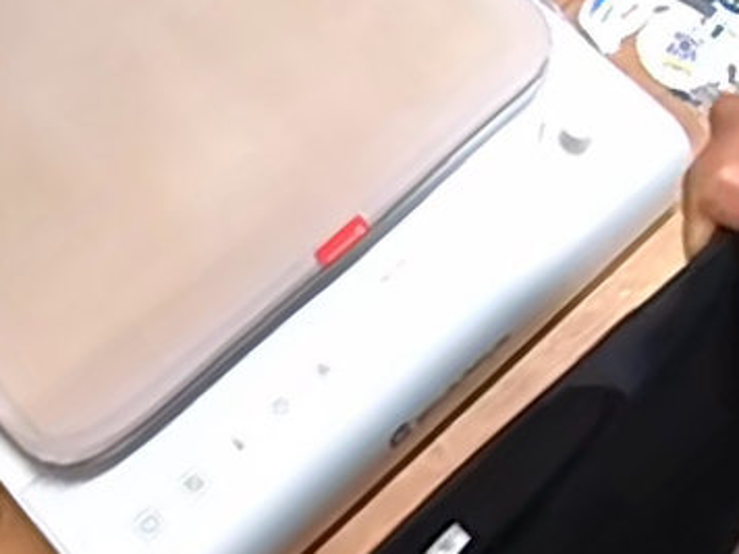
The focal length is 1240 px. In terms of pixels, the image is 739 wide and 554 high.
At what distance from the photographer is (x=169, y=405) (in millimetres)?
695

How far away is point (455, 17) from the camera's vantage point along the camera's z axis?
74.6 centimetres

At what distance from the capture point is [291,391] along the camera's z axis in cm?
70.1

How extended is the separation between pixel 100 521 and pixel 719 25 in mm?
509

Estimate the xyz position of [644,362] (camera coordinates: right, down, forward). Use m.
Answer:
(0.082, 0.025, 0.364)

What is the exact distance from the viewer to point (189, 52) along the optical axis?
2.497 feet

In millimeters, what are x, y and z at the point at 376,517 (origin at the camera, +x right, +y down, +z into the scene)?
(6, 144, 758)

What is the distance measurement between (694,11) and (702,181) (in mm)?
505

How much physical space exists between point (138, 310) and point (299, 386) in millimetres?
101

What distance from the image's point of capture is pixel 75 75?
76.1 cm

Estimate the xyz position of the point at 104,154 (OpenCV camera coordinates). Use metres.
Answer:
(-0.154, -0.073, 0.745)

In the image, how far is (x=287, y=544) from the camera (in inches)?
27.36

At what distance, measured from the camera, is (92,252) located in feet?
2.372

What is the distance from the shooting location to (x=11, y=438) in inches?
27.01

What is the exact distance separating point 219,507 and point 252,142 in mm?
211

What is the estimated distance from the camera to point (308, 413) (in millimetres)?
700

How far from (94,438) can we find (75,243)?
114mm
